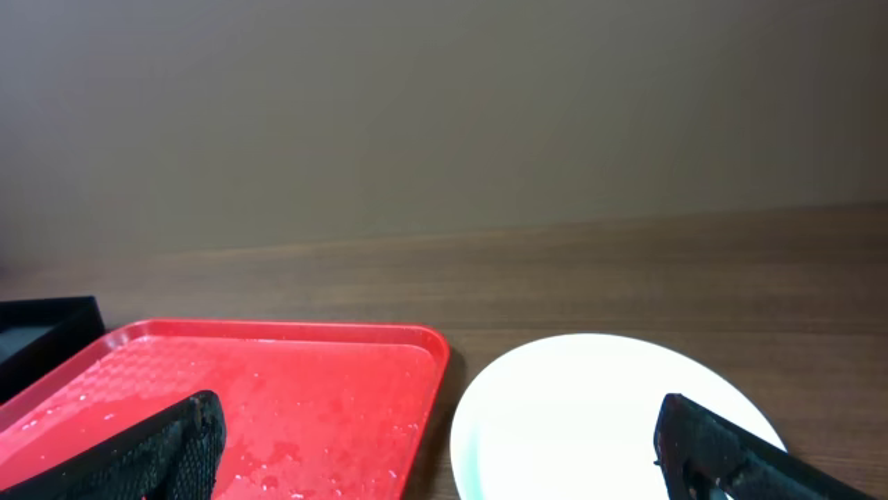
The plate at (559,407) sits 25.0 cm from the gripper's fingertips.
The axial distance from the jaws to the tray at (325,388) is 22.7 cm.
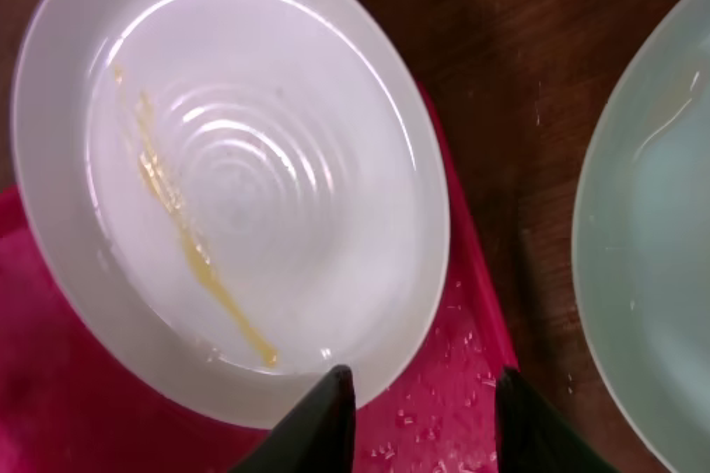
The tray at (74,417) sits 26.8 cm from the gripper's fingertips.
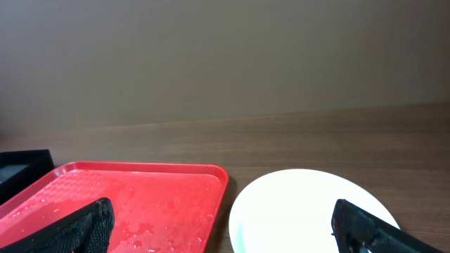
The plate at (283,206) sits 25.0 cm from the gripper's fingertips.
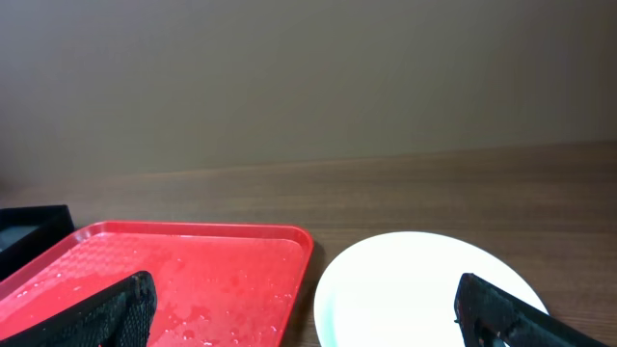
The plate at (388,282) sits 25.0 cm from the gripper's fingertips.
